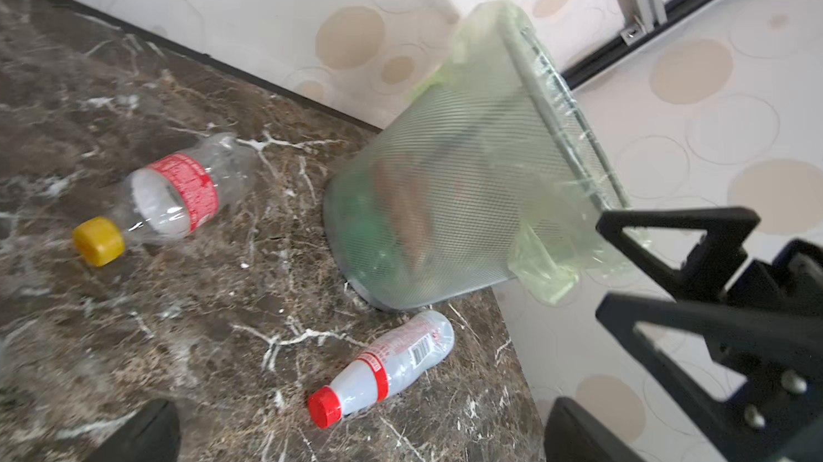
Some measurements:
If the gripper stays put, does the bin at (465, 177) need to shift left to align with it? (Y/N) Y
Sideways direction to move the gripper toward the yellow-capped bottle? left
